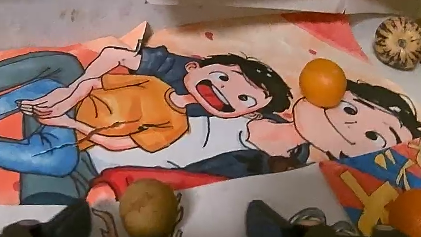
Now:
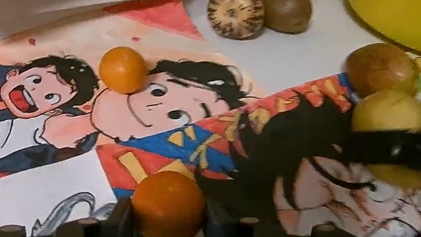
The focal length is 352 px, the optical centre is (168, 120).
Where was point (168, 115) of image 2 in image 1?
[366, 135]
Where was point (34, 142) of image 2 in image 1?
[242, 145]
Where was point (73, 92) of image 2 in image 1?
[268, 97]
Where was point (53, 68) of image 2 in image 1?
[238, 68]
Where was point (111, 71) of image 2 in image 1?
[314, 82]
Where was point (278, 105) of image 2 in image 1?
out of view
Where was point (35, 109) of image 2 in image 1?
[232, 109]
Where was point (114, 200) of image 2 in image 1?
[345, 218]
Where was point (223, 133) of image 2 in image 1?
[415, 159]
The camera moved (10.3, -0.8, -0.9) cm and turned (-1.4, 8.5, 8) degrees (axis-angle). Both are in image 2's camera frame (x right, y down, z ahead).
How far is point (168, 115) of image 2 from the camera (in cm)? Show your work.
Match in image 1: (366, 135)
Lens distortion: too large to triangulate
Estimated depth ≈ 24.3 cm
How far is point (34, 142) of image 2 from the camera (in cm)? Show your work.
Match in image 1: (242, 145)
Lens distortion: too large to triangulate
Estimated depth ≈ 22.0 cm
